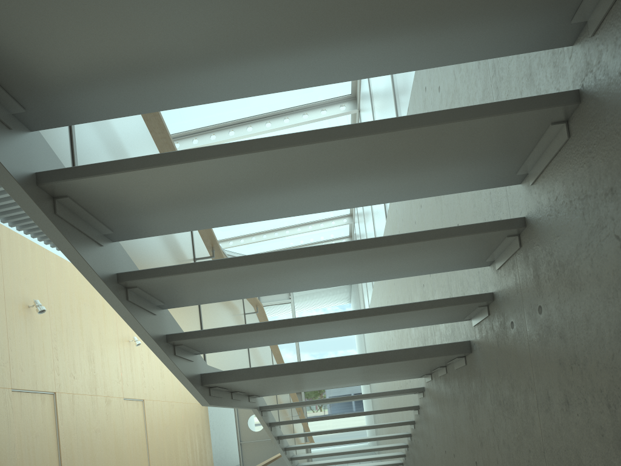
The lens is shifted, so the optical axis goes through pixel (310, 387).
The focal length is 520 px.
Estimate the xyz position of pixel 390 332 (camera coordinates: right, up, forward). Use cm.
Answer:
(110, 76, 709)

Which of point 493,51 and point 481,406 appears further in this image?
point 481,406

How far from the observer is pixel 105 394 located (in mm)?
8629

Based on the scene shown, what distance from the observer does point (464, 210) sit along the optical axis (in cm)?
262

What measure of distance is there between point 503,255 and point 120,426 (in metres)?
8.20

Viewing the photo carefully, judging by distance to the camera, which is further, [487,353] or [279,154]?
[487,353]

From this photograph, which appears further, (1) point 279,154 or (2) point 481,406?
(2) point 481,406

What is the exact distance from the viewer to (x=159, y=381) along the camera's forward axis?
36.9 ft

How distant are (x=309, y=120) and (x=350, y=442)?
527 cm

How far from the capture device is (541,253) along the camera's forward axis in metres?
1.74

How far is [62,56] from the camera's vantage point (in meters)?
1.21

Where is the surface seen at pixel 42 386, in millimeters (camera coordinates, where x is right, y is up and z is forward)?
(-3570, 15, 6870)

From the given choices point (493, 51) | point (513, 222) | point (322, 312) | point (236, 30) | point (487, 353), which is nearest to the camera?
point (236, 30)

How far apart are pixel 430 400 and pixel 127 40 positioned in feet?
11.9

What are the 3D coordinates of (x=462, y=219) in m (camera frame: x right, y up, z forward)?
(0.79, 0.87, 2.68)

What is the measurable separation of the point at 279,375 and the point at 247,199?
1.30 m

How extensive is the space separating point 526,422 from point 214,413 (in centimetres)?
1334

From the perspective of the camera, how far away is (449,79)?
8.55 ft

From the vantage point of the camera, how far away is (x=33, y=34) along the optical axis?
1.13 meters

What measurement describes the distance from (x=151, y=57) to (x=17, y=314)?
6.22 meters

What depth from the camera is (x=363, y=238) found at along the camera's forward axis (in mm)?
10545

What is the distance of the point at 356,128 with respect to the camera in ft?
4.62

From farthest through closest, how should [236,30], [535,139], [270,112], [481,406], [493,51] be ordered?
[270,112] > [481,406] > [535,139] > [493,51] > [236,30]
